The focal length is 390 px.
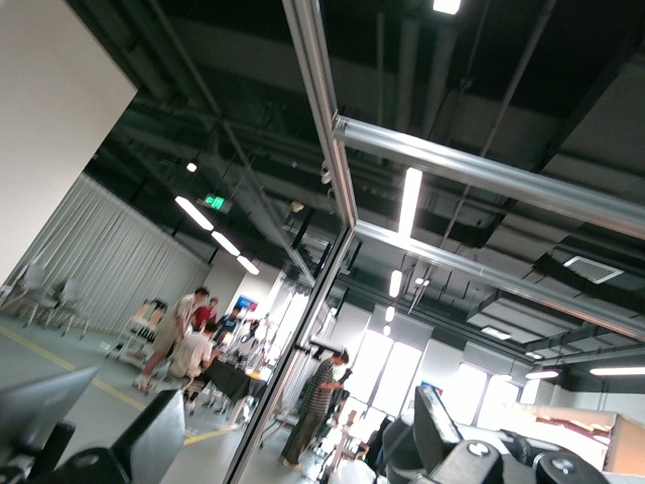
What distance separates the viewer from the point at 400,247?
4.343 feet

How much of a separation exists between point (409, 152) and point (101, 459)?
80.4 cm

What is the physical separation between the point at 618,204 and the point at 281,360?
96.8 centimetres

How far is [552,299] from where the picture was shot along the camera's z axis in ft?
3.965

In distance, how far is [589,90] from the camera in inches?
90.87

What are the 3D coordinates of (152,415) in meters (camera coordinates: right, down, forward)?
(-0.057, 0.056, 0.127)

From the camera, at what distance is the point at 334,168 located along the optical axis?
1.009 metres

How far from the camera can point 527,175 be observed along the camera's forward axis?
2.480 feet

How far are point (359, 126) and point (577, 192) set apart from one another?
0.454 m

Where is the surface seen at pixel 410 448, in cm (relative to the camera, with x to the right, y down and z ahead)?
(9.8, 23.2, 44.6)

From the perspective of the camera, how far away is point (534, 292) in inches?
48.07

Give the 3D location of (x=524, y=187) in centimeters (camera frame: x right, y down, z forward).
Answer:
(38.6, -11.5, 75.4)

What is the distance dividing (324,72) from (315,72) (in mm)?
25

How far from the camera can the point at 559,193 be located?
28.99 inches

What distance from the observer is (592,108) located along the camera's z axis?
214.6 cm

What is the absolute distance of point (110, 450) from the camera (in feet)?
0.359
